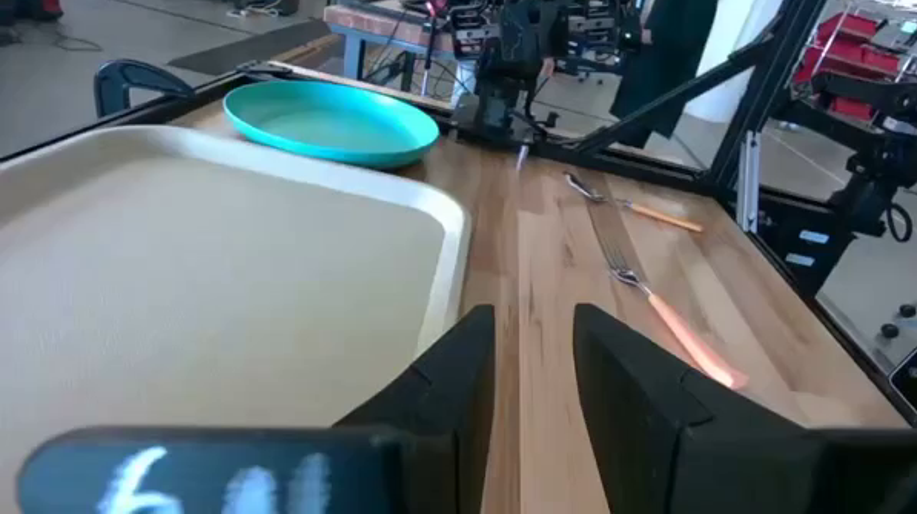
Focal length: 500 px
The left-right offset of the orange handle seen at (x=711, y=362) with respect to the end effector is 15.7 cm to the right.
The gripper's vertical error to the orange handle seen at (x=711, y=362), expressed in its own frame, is 16.4 cm down.
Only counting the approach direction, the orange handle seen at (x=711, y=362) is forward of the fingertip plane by 23.4 cm.
